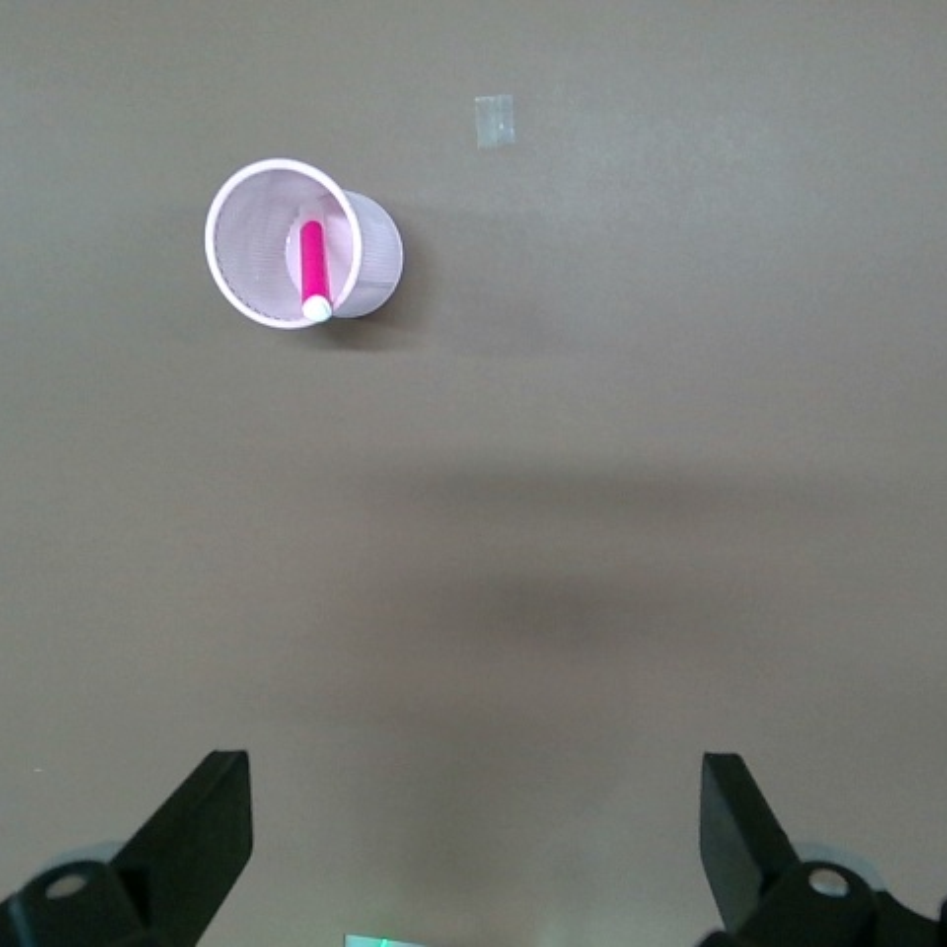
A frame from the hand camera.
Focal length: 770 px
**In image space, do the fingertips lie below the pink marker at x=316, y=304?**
Yes

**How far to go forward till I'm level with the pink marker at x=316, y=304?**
About 25.9 cm

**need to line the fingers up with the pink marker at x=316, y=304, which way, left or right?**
Left

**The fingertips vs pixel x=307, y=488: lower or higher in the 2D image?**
Lower

